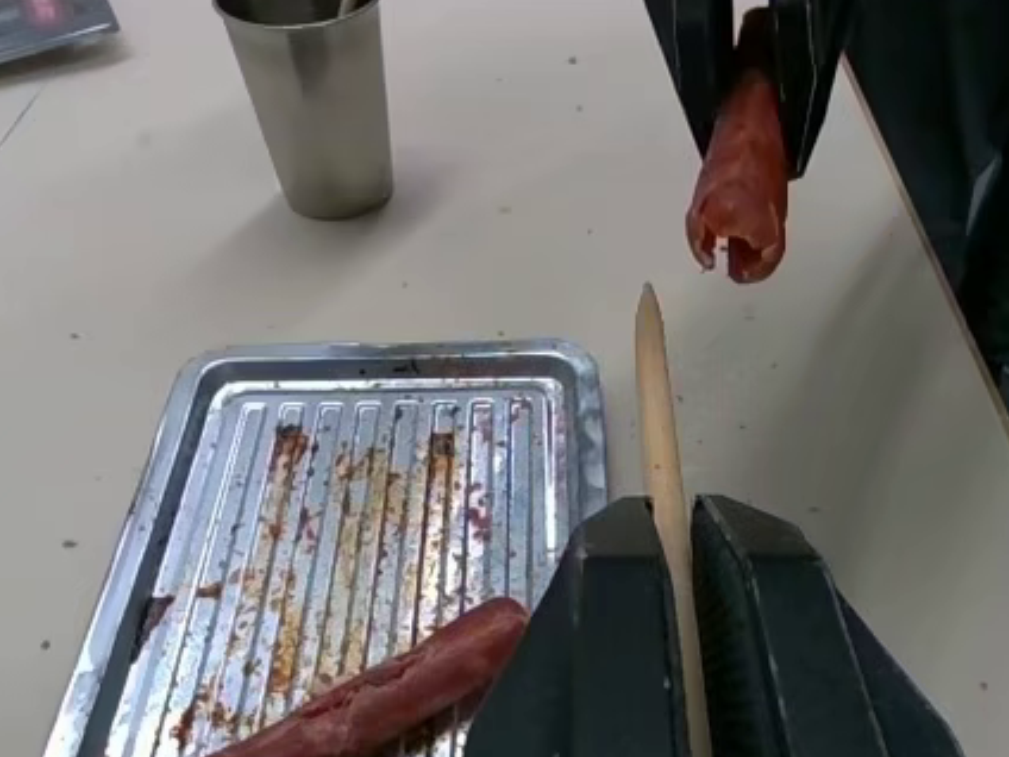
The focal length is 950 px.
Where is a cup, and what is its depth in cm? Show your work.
Location: (315, 84)
Opposite edges: (248, 93), (384, 86)
Apparent size = √((384 − 248)² + (93 − 86)²) = 136 px
Real size ≈ 5.2 cm
Depth = focal length × real size / apparent size = 950 × 5.2 / 136 = 36.3 cm
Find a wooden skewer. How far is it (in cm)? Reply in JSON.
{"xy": [662, 465], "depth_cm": 11.1}
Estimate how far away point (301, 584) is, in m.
0.264
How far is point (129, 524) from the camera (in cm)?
27.7
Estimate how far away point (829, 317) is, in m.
0.349
